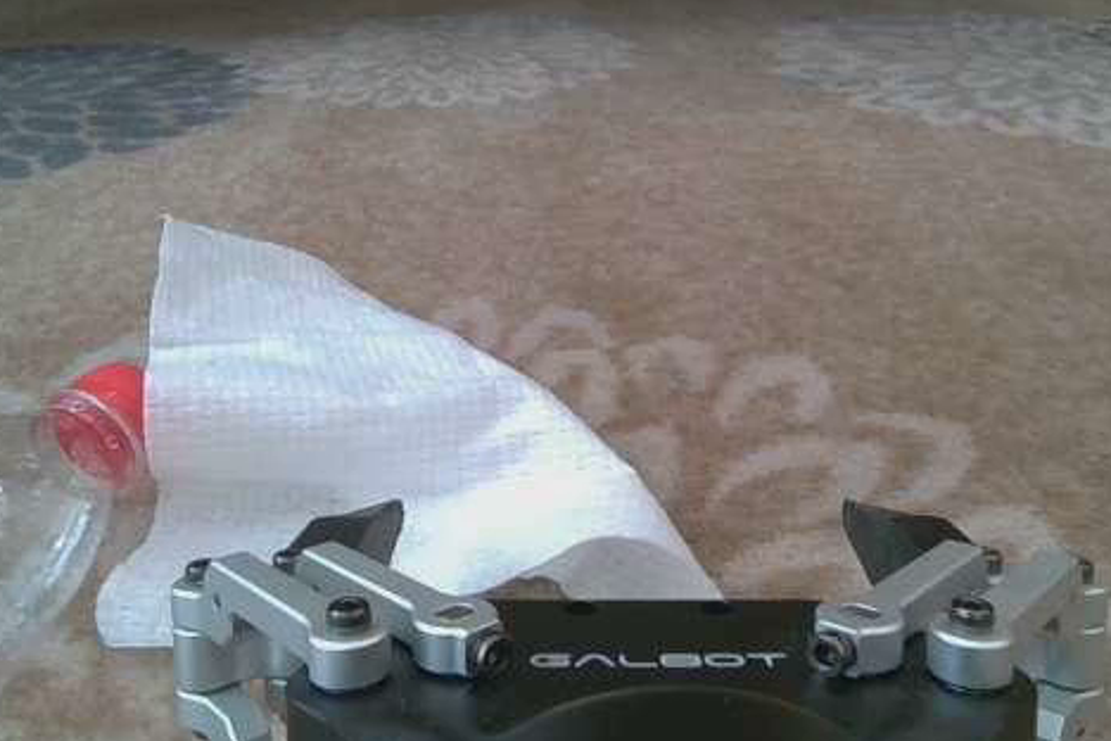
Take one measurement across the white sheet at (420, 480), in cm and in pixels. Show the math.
Physical size ≈ 14.8 cm
Edges: (148, 433), (672, 524)
Size in the image = √((672 - 148)² + (524 - 433)²) = 532 px
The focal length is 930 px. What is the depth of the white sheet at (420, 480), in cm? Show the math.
Distance from the camera = focal length · physical size / size in the image = 930 · 14.8 / 532 = 25.9 cm
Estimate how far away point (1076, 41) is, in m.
0.841
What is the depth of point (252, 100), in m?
0.659
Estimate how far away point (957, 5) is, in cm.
99.9
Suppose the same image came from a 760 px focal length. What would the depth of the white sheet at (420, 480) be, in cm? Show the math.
Distance from the camera = focal length · physical size / size in the image = 760 · 14.8 / 532 = 21.1 cm
